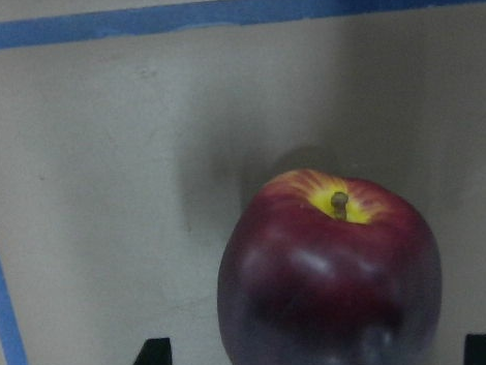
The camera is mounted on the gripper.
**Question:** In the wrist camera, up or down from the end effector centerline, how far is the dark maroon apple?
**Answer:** up: 2.8 cm

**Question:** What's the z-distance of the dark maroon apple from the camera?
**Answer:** 14.1 cm

